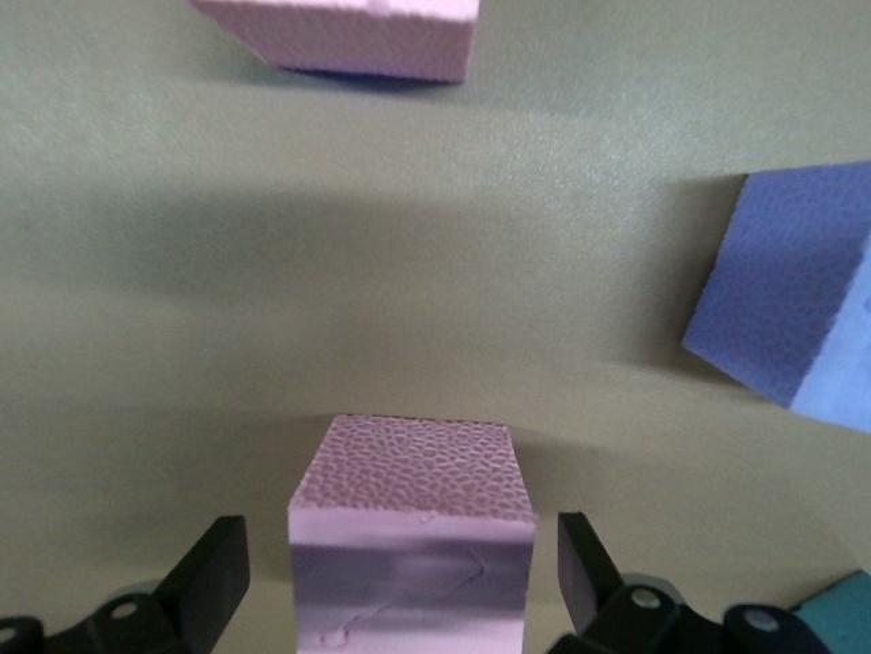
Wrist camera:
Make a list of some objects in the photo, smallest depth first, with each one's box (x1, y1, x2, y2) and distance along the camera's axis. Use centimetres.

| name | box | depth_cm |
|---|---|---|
| pink foam block | [189, 0, 479, 82] | 11.6 |
| pink foam block | [289, 416, 535, 654] | 12.6 |
| blue foam block | [683, 162, 871, 432] | 13.2 |

